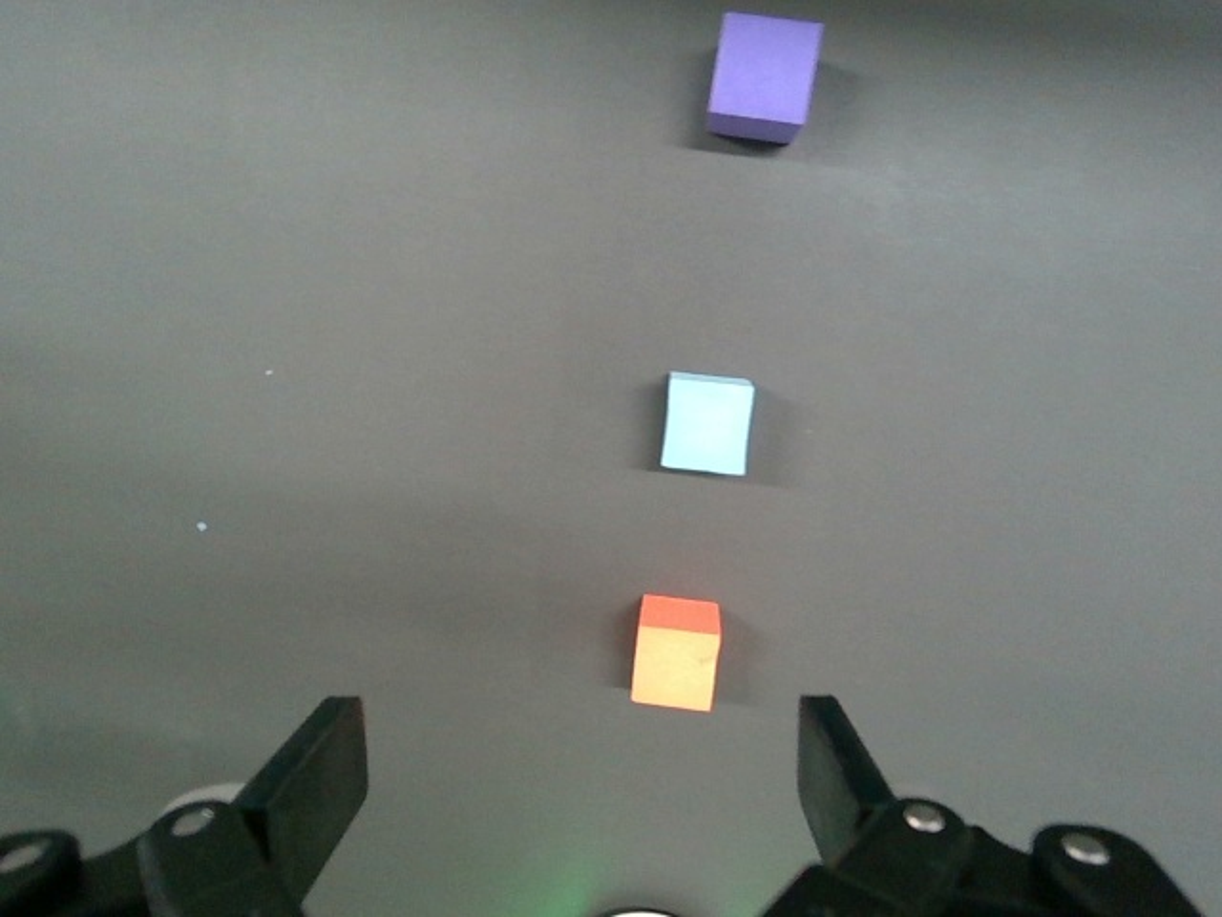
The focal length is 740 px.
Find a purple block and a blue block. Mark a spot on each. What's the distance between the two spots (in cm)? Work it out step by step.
Purple block: pixel (768, 79), depth ≈ 46.9 cm
Blue block: pixel (707, 421), depth ≈ 50.8 cm
Difference in the image plane ≈ 21.9 cm
Depth difference = 50.8 − 46.9 = 3.9 cm
Straight-line distance = √(difference in the image plane² + depth difference²) = √(21.9² + 3.9²) = 22.2 cm
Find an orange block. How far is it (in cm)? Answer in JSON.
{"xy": [674, 652], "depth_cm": 55.3}
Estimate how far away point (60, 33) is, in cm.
55.6
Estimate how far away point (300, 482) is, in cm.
61.0
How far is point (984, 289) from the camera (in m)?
0.534
